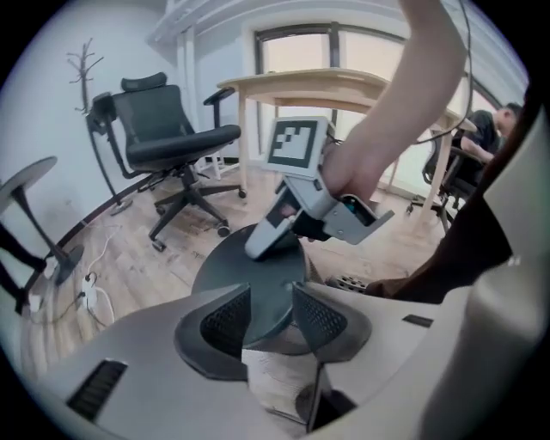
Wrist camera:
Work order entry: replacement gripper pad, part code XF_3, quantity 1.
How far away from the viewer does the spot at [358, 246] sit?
22.4 inches.
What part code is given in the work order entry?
XF_3
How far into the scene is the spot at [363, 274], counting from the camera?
17.7 inches.
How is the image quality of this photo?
The room is brightly lit, but the picture is a bit soft and strongly curved by the fisheye lens.
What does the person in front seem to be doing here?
Handling a gripper-like device over a round surface
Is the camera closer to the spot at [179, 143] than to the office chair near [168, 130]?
Yes.
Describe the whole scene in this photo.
A fisheye view shows a room with a wood-look floor, a light wooden table, a black office chair and a coat stand. In the middle, a person's hand holds a device with a black-and-white square marker over a small round dark surface. Gripper jaws fill the bottom of the view, and another person sits in the background on the right.
